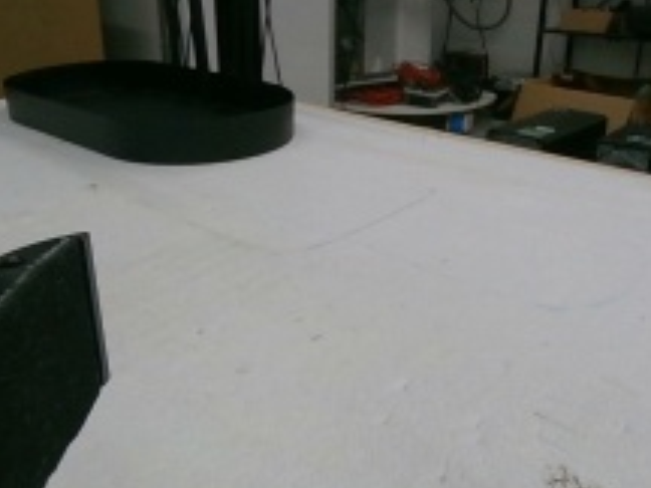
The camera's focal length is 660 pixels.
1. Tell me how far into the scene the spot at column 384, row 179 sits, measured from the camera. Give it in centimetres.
From the viewpoint of this photo, the spot at column 384, row 179 is 41.6 centimetres away.
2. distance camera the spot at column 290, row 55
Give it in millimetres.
From where the picture was taken, the spot at column 290, row 55 is about 2706 millimetres away.
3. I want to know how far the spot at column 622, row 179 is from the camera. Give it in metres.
Looking through the camera, the spot at column 622, row 179 is about 0.413 metres away.
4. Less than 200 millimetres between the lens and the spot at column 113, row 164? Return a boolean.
False
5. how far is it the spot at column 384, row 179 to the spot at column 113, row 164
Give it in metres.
Measured in 3D, the distance from the spot at column 384, row 179 to the spot at column 113, row 164 is 0.184 metres.
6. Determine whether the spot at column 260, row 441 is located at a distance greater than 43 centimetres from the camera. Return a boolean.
False
